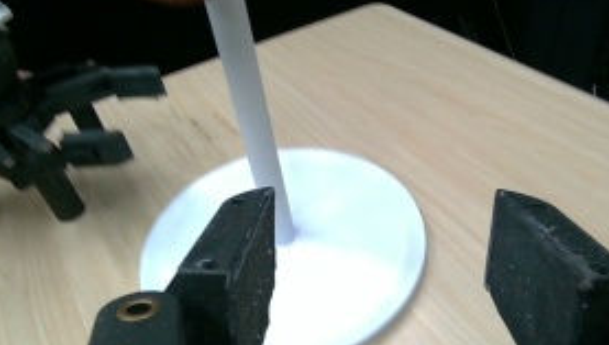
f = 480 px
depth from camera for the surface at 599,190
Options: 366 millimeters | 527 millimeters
366 millimeters
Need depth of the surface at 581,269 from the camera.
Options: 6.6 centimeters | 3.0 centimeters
6.6 centimeters
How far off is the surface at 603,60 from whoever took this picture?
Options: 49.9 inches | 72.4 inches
49.9 inches
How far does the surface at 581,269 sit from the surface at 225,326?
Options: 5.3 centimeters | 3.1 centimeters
5.3 centimeters
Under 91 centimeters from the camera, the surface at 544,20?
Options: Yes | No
No
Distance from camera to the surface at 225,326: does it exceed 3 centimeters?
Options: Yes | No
Yes
